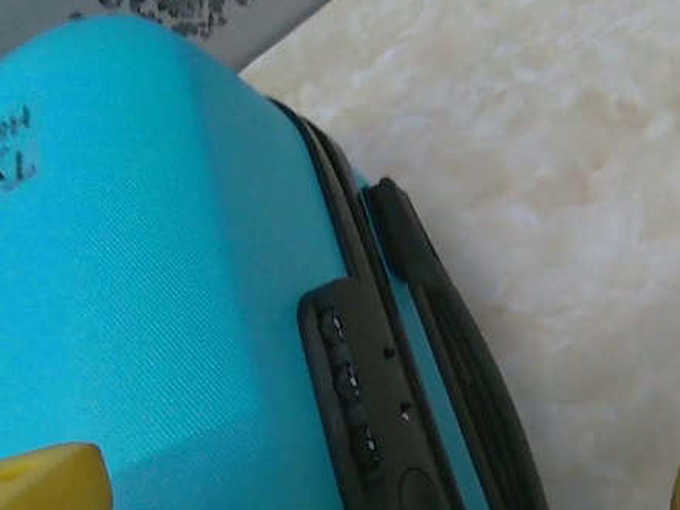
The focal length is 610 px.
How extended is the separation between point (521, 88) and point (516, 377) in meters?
0.16

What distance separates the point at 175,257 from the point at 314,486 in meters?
0.06

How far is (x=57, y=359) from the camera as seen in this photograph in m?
0.14

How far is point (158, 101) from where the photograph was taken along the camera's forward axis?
17.0 cm

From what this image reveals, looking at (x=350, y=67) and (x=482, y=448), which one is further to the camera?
(x=350, y=67)

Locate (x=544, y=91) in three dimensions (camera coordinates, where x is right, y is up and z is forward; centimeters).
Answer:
(11.2, 8.9, 32.4)

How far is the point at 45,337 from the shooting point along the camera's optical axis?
5.70 inches

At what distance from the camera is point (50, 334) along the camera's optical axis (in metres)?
0.14

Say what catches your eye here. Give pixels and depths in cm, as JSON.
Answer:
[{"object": "black combination lock", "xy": [373, 439], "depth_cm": 14.7}]

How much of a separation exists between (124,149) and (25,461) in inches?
3.70

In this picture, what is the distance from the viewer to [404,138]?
1.181 ft

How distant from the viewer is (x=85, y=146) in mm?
162

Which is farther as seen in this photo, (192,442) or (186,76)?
(186,76)

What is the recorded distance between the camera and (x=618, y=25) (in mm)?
314

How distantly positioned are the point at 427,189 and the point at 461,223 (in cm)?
3.0

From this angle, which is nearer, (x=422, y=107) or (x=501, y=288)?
(x=501, y=288)

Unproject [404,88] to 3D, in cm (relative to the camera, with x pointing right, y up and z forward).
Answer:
(3.9, 10.1, 37.0)

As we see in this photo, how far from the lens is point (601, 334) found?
0.908ft
